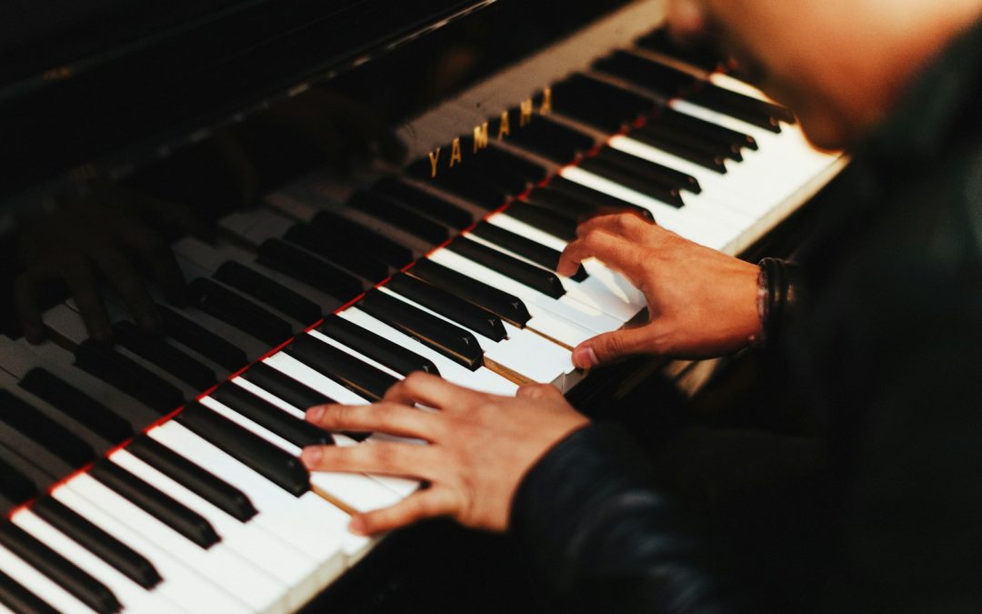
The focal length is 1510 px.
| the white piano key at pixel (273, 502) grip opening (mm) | 23 |
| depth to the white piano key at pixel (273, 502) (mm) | 870 |
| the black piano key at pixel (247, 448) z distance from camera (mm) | 892 |
